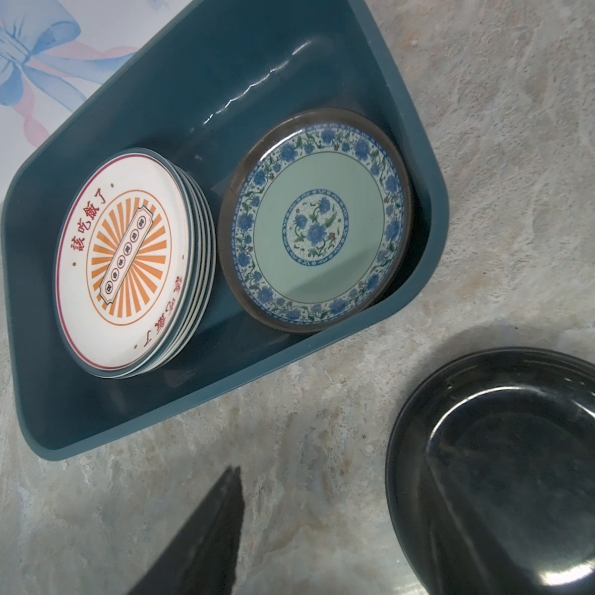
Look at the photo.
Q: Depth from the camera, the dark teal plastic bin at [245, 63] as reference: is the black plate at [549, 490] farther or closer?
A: closer
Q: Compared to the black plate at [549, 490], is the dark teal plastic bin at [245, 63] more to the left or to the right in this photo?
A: left
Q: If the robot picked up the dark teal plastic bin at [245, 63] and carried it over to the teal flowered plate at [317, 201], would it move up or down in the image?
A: down
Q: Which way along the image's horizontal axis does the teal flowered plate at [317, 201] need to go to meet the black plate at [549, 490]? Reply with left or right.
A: right
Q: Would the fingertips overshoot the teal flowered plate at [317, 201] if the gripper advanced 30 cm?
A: yes
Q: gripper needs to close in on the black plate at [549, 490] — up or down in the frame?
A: down
